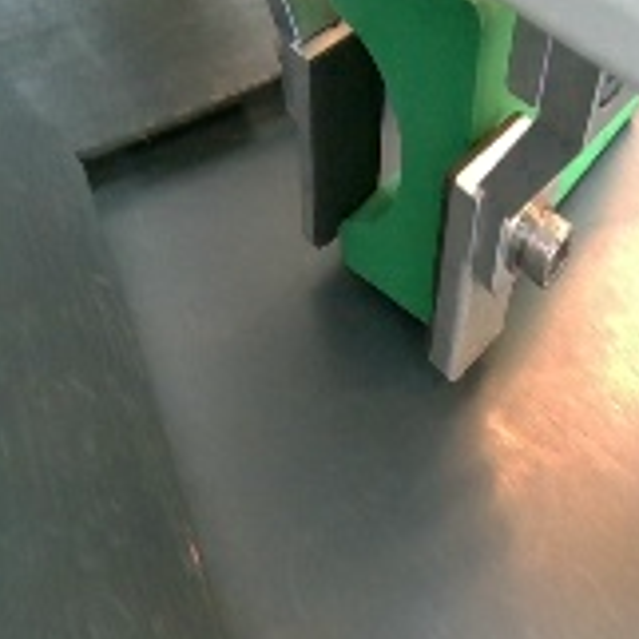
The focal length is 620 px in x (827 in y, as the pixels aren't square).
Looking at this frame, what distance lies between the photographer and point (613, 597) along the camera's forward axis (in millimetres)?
112

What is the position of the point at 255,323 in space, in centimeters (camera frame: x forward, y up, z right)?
(15.7, -0.1, -1.6)

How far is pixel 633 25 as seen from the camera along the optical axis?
0.063 metres

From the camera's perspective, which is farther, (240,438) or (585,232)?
(585,232)

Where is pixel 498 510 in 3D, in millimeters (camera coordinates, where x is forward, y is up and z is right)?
(124, -29, 37)

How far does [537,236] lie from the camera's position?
0.351 ft

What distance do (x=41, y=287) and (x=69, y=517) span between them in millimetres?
47

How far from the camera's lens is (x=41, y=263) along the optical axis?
0.447ft

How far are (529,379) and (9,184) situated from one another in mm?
123

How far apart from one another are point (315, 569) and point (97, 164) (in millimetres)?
124

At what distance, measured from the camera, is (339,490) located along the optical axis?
12.9 centimetres

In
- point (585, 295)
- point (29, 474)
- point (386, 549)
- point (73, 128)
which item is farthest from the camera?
point (73, 128)

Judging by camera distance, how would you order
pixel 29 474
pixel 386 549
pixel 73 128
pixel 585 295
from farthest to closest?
1. pixel 73 128
2. pixel 585 295
3. pixel 386 549
4. pixel 29 474

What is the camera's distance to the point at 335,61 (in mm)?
136

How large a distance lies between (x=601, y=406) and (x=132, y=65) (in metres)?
0.145

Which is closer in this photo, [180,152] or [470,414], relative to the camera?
[470,414]

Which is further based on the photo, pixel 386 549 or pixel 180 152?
pixel 180 152

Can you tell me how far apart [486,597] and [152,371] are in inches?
3.37

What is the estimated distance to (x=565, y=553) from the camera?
118 mm

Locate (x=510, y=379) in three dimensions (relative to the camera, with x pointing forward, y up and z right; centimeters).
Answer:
(14.2, -1.0, 4.4)

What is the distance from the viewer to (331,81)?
5.42 inches

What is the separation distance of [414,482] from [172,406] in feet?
0.187

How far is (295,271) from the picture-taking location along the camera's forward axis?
0.545 feet
